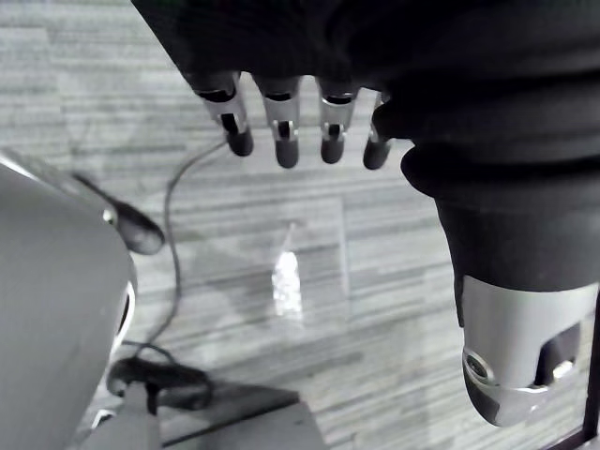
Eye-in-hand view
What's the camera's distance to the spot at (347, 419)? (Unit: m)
0.703 metres
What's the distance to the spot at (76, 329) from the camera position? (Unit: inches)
7.2 inches
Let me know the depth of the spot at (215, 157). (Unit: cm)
55.1 centimetres
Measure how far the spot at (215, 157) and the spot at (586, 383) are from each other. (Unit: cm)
154.9 centimetres
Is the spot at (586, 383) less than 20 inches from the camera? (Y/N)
N
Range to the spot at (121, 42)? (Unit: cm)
49.0 centimetres
